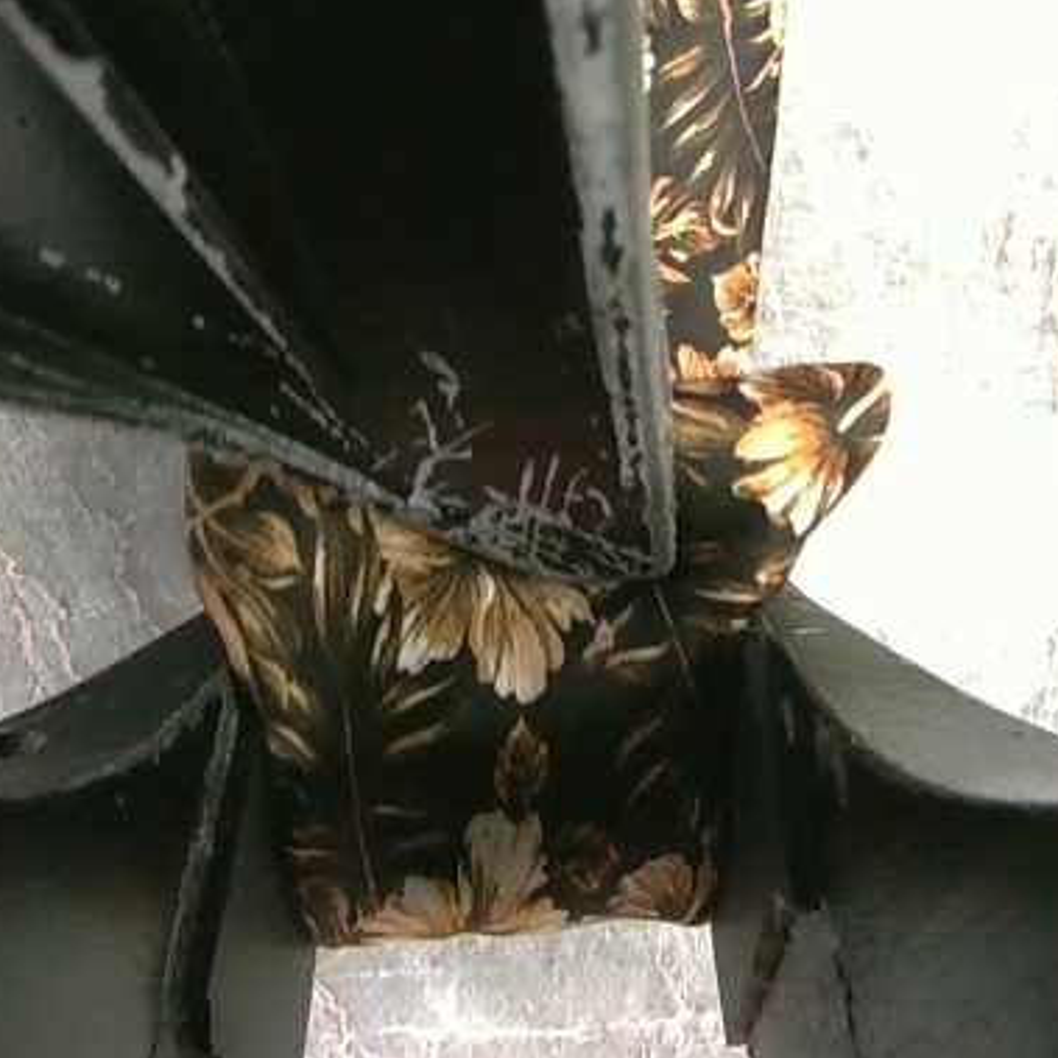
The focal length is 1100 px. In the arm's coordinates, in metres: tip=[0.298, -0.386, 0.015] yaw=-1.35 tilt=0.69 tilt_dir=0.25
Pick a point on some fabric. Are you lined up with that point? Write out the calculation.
Fabric: at (501, 738)
Where the gripper would land, going straight down: (520, 537)
Error right in the picture ≈ 0.000 m
Error up in the picture ≈ -0.004 m
Picture right, in the arm's axes = (cos(yaw), sin(yaw)) = (cos(-1.35), sin(-1.35)) = (0.219, -0.976)
Picture up, in the arm's axes = (-sin(yaw), cos(yaw)) = (0.976, 0.219)
Move = error right * picture right + error up * picture up = 0.000 * (0.219, -0.976) + (-0.004) * (0.976, 0.219) = (-0.004, -0.001) m
Goal = tip + move = (0.298, -0.386) + (-0.004, -0.001) = (0.294, -0.387) m
Distance to move = sqrt((-0.004)^2 + (-0.001)^2) = 0.004 m
Lined up (within 0.02 m)? 0.004 < 0.02, so yes
